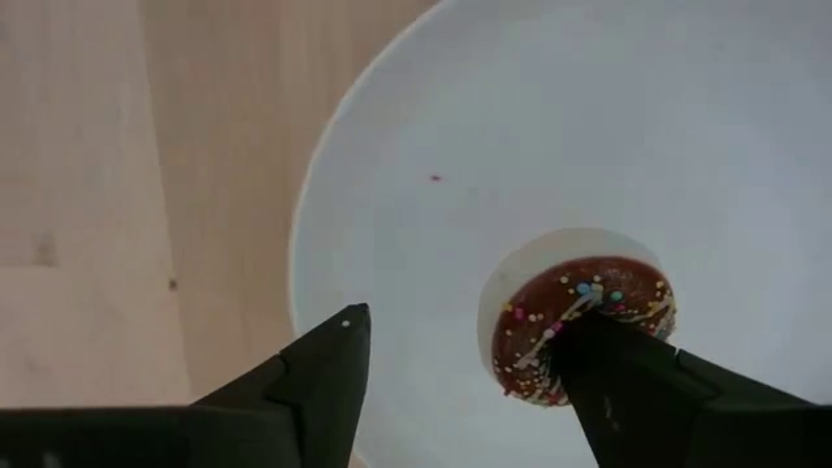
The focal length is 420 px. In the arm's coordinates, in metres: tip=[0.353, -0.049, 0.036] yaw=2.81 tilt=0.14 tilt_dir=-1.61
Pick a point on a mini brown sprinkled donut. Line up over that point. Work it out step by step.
Mini brown sprinkled donut: at (531, 307)
Going straight down, the gripper lands at: (453, 273)
Offset right in the image ~ 0.015 m
Offset up in the image ~ 0.009 m, ignoring height (the point only appears below the landing spot because of the viewpoint)
Image right, in the arm's axes = (cos(yaw), sin(yaw)) = (cos(2.81), sin(2.81)) = (-0.946, 0.326)
Image up, in the arm's axes = (-sin(yaw), cos(yaw)) = (-0.326, -0.946)
Move = offset right * image right + offset up * image up = 0.015 * (-0.946, 0.326) + 0.009 * (-0.326, -0.946) = (-0.017, -0.004) m
New position = tip + move = (0.353, -0.049) + (-0.017, -0.004) = (0.336, -0.053) m
Length of the move = sqrt((-0.017)**2 + (-0.004)**2) = 0.017 m
Lined up before the move (within 0.02 m)? 0.017 < 0.02, so yes
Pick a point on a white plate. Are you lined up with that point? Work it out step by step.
White plate: at (389, 155)
Going straight down, the gripper lands at: (453, 273)
Offset right in the image ~ -0.021 m
Offset up in the image ~ 0.039 m
Image right, in the arm's axes = (cos(yaw), sin(yaw)) = (cos(2.81), sin(2.81)) = (-0.946, 0.326)
Image up, in the arm's axes = (-sin(yaw), cos(yaw)) = (-0.326, -0.946)
Move = offset right * image right + offset up * image up = -0.021 * (-0.946, 0.326) + 0.039 * (-0.326, -0.946) = (0.007, -0.044) m
New position = tip + move = (0.353, -0.049) + (0.007, -0.044) = (0.360, -0.093) m
Length of the move = sqrt(0.007**2 + (-0.044)**2) = 0.045 m
Lined up (within 0.02 m)? 0.045 >= 0.02, so no
